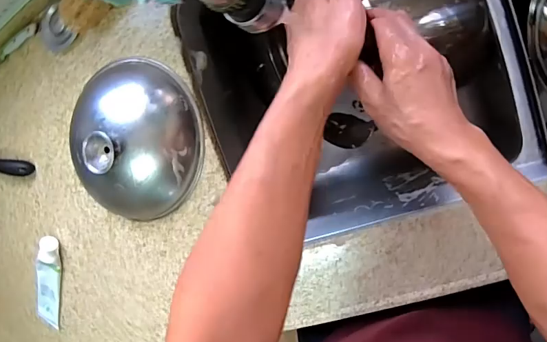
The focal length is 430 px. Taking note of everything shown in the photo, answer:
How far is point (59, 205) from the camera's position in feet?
2.077

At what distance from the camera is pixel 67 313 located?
68.8 cm

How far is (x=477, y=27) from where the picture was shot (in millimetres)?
480

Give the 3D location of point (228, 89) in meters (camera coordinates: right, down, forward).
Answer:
(-0.065, -0.114, 0.592)

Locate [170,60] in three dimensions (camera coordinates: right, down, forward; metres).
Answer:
(-0.135, -0.143, 0.526)

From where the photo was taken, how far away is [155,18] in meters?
0.517

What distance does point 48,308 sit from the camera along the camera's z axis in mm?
691

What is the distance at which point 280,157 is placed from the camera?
1.003 ft

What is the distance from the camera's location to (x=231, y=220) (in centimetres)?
29.8

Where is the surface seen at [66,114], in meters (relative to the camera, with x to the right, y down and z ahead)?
(-0.316, -0.096, 0.590)

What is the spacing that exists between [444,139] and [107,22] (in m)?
0.466

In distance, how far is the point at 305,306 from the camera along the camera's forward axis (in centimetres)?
55.2

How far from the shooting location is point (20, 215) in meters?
0.669

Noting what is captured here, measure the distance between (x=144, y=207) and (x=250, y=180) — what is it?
317 mm
